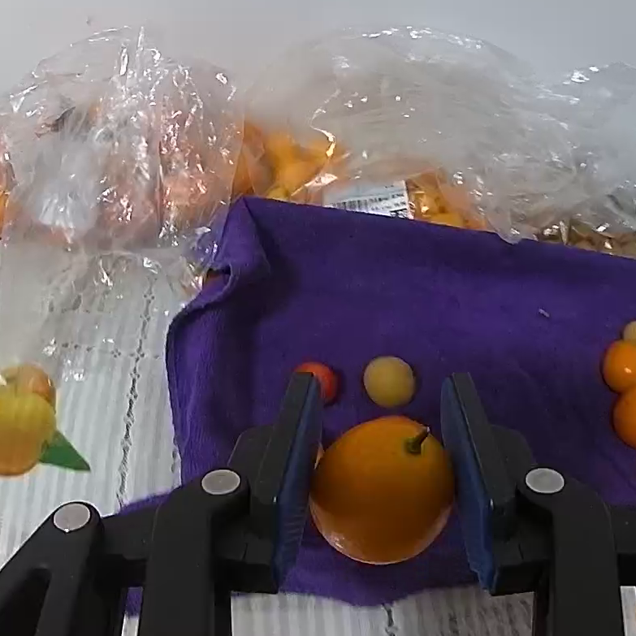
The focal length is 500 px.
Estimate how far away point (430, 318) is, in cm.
31.5
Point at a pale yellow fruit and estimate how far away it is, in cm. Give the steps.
Pixel: (388, 381)
Opposite edges: (363, 385), (416, 379)
Size in pixels = sqrt((416 - 363)^2 + (385 - 379)^2) = 53 px
True size: about 2.7 cm
Depth = focal length * true size / size in pixels = 500 * 2.7 / 53 = 25.5 cm
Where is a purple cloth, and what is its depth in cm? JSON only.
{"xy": [454, 282], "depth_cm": 33.8}
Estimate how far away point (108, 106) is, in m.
0.260
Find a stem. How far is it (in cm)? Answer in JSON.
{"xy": [414, 443], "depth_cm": 9.7}
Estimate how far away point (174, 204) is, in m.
0.276
